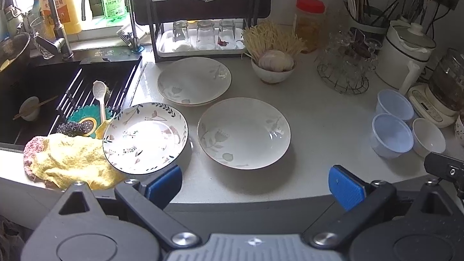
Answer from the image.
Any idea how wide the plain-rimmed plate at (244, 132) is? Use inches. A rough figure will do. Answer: 7 inches.
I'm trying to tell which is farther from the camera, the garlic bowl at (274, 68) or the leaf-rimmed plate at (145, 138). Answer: The garlic bowl.
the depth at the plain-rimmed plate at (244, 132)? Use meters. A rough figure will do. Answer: 0.51 meters.
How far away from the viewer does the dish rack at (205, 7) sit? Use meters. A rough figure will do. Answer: 0.62 meters.
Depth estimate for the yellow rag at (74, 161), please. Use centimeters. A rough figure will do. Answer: 39 centimeters.
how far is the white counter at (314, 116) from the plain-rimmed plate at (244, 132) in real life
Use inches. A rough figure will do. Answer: 7 inches.
